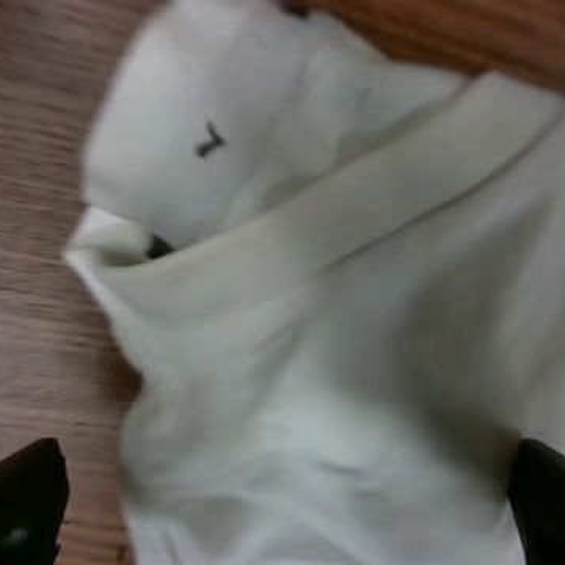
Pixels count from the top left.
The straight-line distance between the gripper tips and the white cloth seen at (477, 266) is 51 mm.
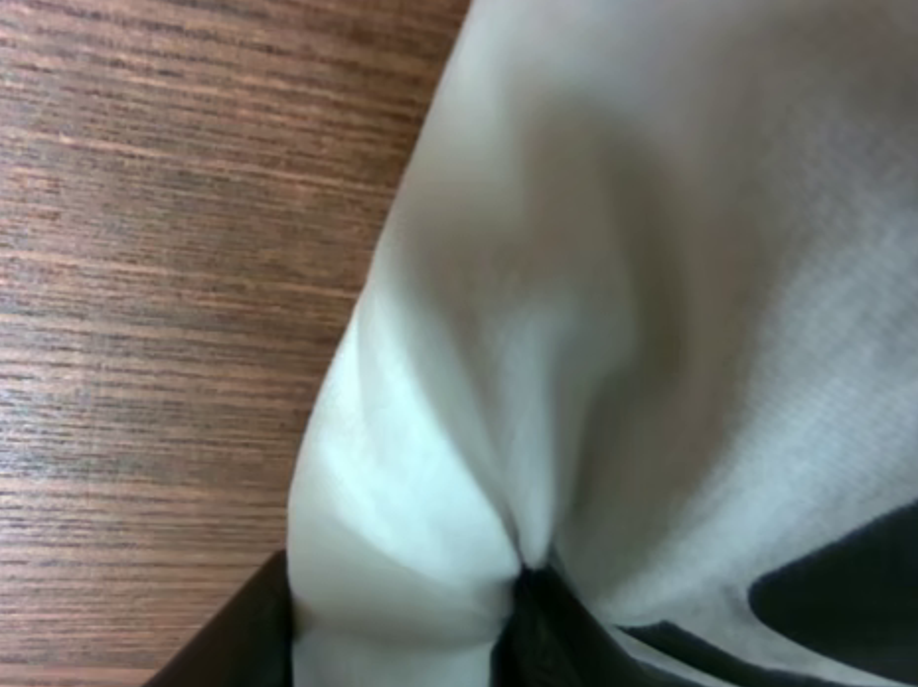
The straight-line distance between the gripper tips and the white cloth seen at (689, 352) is 57 mm.
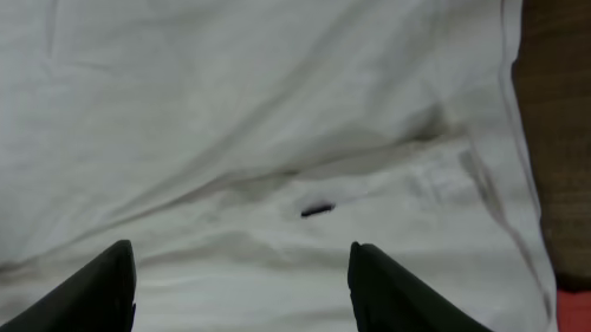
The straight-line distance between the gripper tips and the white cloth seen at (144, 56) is 164 mm.
